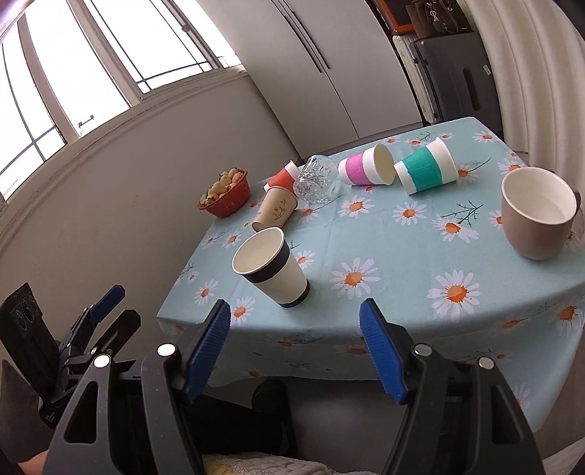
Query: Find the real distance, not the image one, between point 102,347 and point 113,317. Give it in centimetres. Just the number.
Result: 68.2
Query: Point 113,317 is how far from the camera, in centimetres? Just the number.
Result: 59.3
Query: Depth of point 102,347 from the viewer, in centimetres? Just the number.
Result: 11.9
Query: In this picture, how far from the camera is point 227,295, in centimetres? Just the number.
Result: 41.0
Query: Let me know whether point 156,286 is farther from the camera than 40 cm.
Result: Yes.
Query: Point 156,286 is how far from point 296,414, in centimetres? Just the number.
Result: 65.0
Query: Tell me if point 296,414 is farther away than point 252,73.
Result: No.
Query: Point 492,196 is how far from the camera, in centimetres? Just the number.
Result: 25.0
